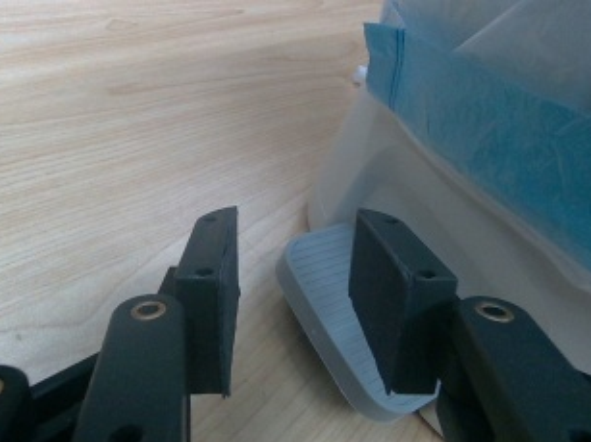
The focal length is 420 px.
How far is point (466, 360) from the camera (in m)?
0.064
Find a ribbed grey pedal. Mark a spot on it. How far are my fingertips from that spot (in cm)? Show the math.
Where the fingertips would meet: at (293, 258), depth: about 11.4 cm
Ribbed grey pedal: at (316, 260), depth: about 14.5 cm
Forward = object depth - fingertip depth = 14.5 - 11.4 = 3.1 cm
Right of the fingertips: about 1.1 cm
Down from the fingertips: about 0.3 cm
Straight-line distance = sqrt(forward^2 + right^2 + down^2) = sqrt(3.1^2 + 1.1^2 + 0.3^2) = 3.3 cm
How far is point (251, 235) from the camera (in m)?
0.185
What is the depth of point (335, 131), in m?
0.253
